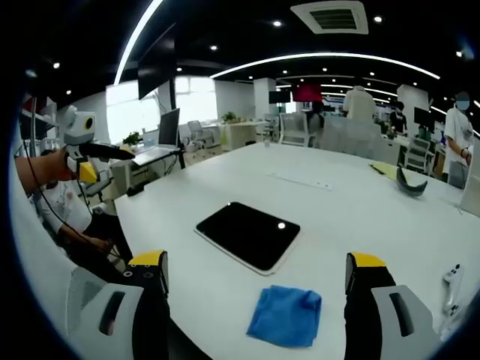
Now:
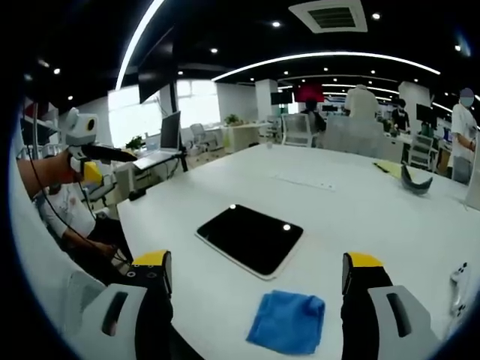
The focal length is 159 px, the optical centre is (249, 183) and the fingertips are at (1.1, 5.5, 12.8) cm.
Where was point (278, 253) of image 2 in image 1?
[276, 249]
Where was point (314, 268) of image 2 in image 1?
[311, 264]
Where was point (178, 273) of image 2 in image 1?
[174, 271]
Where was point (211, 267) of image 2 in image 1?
[210, 263]
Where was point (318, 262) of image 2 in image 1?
[315, 258]
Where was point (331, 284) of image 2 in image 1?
[331, 281]
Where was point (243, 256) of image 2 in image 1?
[242, 252]
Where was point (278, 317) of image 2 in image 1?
[276, 310]
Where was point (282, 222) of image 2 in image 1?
[279, 220]
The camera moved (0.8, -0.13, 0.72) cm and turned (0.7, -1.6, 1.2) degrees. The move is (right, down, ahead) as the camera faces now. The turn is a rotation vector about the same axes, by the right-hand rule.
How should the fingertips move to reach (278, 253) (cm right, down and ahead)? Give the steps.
Same point in image 1: (276, 249)
Lens distortion: small
With the camera's turn undone = (276, 249) rotated by (-0.7, 1.6, -1.2) degrees = (282, 251)
Disparity in x = 282 - 278 = 4 px, too small to triangulate
Estimated depth: about 29.5 cm
Right of the camera: about 5.9 cm
Down from the camera: about 14.0 cm
From the fingertips = (right, down, depth) - fingertips = (5.9, 14.0, 29.5) - (1.1, 5.5, 12.8) = (4.8, 8.5, 16.7) cm
Is that point where the fingertips would close? no
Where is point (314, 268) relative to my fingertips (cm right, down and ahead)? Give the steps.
Same point in image 1: (311, 264)
Lens distortion: too large to triangulate
Estimated depth: about 25.1 cm
Right of the camera: about 12.3 cm
Down from the camera: about 15.9 cm
From the fingertips = (right, down, depth) - fingertips = (12.3, 15.9, 25.1) - (1.1, 5.5, 12.8) = (11.2, 10.4, 12.3) cm
Is that point where the fingertips would close? no
